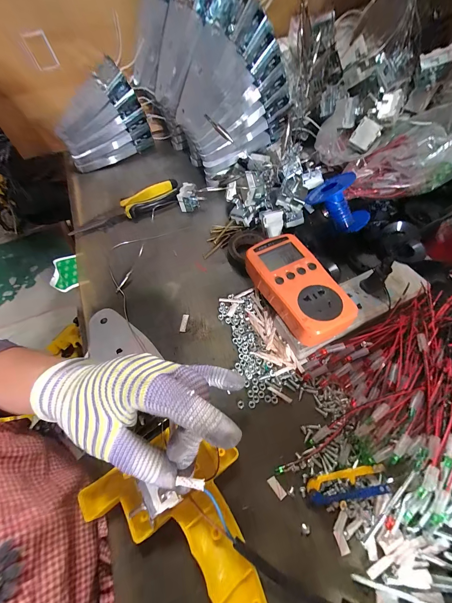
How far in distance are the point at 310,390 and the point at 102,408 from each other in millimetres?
197

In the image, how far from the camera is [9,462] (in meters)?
0.204

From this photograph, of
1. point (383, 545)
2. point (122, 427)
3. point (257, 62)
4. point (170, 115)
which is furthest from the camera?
point (170, 115)

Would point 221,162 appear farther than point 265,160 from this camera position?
Yes

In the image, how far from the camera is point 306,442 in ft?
0.782

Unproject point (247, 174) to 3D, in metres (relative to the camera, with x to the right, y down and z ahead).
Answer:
(0.029, -0.173, 0.340)

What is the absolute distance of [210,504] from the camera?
20.3cm

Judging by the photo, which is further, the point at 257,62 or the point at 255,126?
the point at 255,126

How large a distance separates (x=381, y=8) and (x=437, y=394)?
615 mm

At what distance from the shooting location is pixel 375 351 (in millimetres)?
258

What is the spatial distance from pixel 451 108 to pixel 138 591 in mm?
591

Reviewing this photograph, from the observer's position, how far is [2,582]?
0.503 ft

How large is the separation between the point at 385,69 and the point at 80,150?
1.672ft

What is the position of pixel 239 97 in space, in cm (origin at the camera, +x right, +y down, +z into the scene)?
(1.9, -29.0, 35.4)

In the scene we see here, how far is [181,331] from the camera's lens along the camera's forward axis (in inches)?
12.04

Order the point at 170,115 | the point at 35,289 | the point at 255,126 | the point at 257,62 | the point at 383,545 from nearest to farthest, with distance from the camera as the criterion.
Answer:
the point at 383,545
the point at 257,62
the point at 255,126
the point at 170,115
the point at 35,289

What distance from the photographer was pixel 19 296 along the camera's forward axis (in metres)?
1.250

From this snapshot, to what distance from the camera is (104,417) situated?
0.173 m

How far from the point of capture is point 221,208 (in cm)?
42.3

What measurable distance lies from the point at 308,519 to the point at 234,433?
140 millimetres

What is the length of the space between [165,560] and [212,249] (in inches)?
13.19

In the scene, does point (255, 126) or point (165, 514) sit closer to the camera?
point (165, 514)

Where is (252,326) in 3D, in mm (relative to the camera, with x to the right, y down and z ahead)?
(32, 30, 296)
